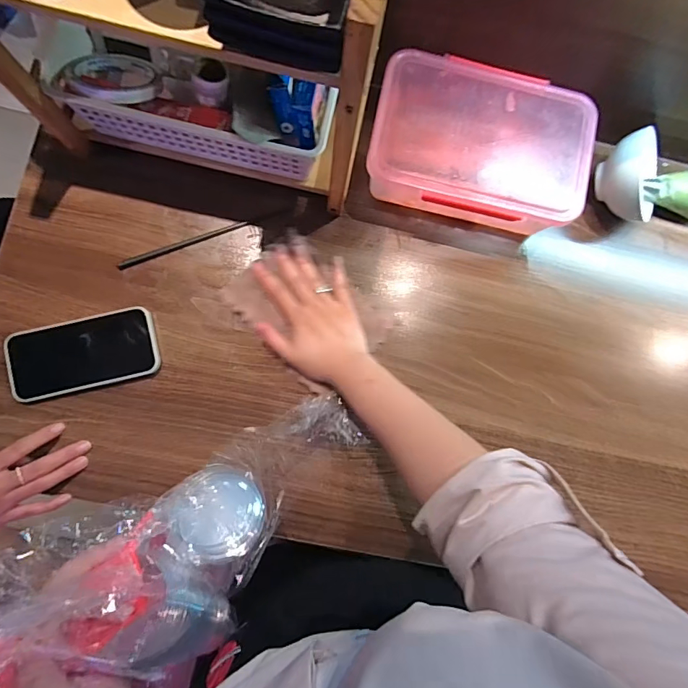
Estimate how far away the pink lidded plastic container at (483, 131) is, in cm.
53.7
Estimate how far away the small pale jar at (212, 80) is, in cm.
46.6
